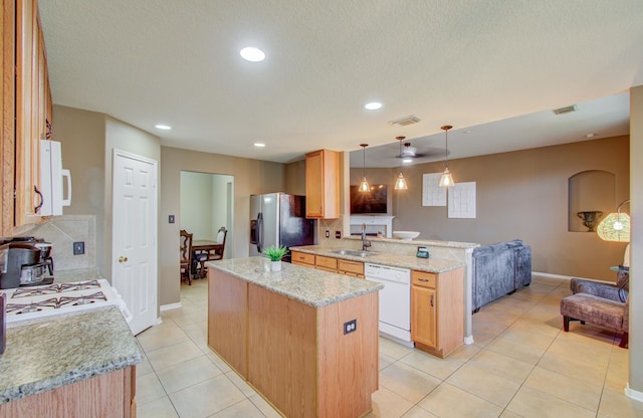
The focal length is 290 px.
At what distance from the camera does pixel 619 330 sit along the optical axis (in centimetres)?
301

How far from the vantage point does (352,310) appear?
1.93m

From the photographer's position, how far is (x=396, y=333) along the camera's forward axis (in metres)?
3.15

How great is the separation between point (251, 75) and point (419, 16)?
1.18 metres

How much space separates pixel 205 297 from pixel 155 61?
3899 millimetres

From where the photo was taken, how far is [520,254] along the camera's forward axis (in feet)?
17.0

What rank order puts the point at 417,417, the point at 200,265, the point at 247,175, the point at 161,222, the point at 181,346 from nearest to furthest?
1. the point at 417,417
2. the point at 181,346
3. the point at 161,222
4. the point at 247,175
5. the point at 200,265

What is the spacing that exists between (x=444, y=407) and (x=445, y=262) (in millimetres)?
1390

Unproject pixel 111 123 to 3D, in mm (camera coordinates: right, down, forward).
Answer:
(-2178, -889, 2982)

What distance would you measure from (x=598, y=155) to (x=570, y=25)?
219 inches

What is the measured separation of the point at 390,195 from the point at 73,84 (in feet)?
24.6

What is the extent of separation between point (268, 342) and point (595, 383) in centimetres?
273

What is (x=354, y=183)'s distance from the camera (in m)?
8.89

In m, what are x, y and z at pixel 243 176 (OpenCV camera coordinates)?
(-1.43, -0.60, 5.30)

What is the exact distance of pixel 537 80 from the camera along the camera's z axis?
215 cm

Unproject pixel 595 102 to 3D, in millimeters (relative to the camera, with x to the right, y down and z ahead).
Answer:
(3320, -1285, 3494)

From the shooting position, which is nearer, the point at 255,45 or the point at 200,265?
the point at 255,45

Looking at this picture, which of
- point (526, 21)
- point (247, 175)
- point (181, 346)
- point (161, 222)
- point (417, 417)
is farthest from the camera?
point (247, 175)

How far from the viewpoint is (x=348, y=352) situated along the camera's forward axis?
1.90 meters

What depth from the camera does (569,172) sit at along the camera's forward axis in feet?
18.9

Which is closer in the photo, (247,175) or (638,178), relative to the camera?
(638,178)

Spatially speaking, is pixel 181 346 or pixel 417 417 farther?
pixel 181 346

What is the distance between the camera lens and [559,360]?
279 cm
